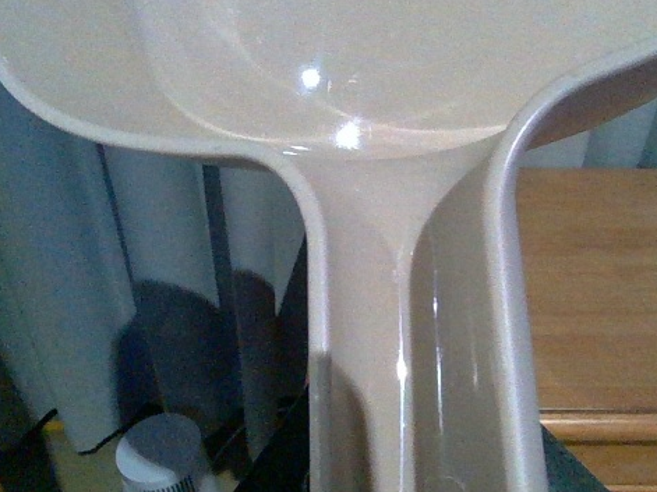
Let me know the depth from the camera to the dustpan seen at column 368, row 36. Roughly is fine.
17 cm
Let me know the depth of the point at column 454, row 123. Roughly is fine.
16 cm
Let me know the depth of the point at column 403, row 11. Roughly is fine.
17 cm
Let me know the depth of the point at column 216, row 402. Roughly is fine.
87 cm
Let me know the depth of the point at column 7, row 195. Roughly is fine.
66 cm
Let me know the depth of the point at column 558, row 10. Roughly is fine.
15 cm
